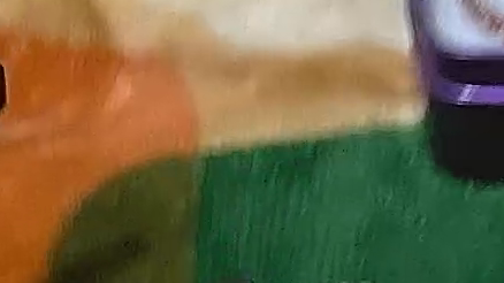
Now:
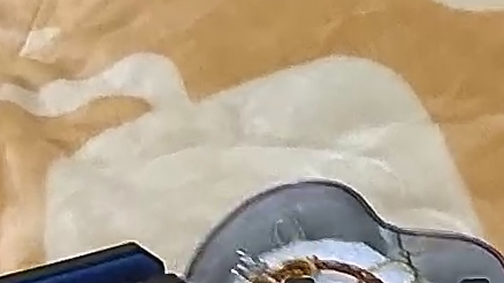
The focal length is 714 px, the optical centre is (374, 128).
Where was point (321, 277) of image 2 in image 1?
out of view
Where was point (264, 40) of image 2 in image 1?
out of view
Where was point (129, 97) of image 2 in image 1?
out of view
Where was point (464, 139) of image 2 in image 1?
out of view
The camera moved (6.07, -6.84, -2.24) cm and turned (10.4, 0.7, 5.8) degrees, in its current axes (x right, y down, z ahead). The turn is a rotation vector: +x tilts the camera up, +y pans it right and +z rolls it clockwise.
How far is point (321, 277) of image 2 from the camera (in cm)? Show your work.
In image 1: out of view, so can't triangulate
Depth ≈ 20.7 cm
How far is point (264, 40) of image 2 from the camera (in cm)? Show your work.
In image 1: out of view, so can't triangulate
Depth ≈ 31.1 cm
